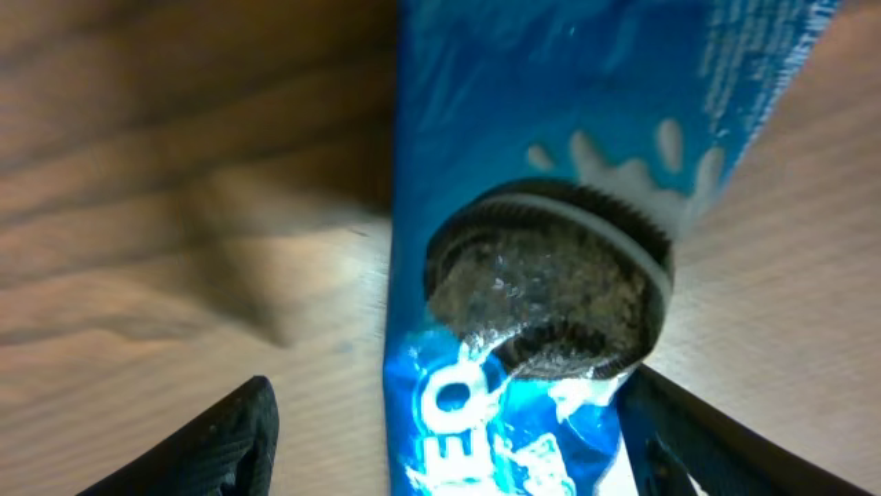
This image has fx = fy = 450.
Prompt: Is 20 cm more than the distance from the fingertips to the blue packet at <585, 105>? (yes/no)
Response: yes

